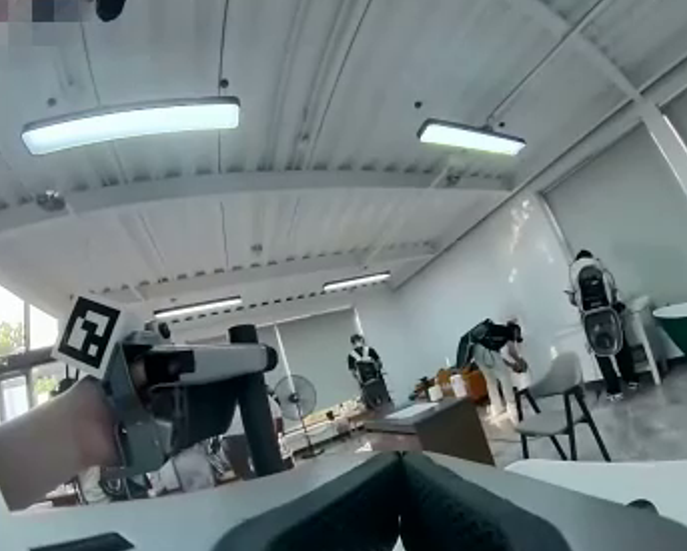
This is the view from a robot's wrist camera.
Query: How far away from the viewer does pixel <349, 283> sit? Report lengths in metres. Round it.
Result: 4.8 m.
Query: What's the distance to pixel <329, 167> from the camera position? Report lengths in metres. Round it.
Result: 2.8 m.
Query: Please determine how far apart pixel <373, 199> and pixel <237, 261> are. Report lengths in metres. Round it.
Result: 2.0 m.
Query: Which of pixel <591, 185> or pixel <565, 93> is the shorter distance from the camera?
Result: Pixel <565, 93>.
